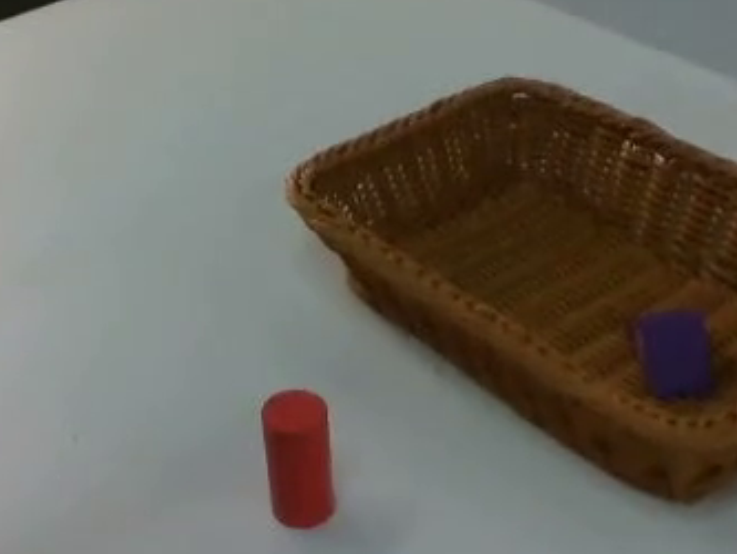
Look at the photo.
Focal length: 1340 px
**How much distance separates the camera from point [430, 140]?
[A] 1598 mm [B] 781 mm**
[B] 781 mm

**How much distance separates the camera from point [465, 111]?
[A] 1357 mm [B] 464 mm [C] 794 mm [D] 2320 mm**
[C] 794 mm

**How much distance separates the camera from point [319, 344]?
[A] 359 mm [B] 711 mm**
[B] 711 mm

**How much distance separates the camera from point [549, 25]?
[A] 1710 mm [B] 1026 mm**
[B] 1026 mm

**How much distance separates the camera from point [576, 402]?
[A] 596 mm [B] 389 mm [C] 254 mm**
[A] 596 mm

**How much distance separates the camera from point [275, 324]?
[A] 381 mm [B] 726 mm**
[B] 726 mm

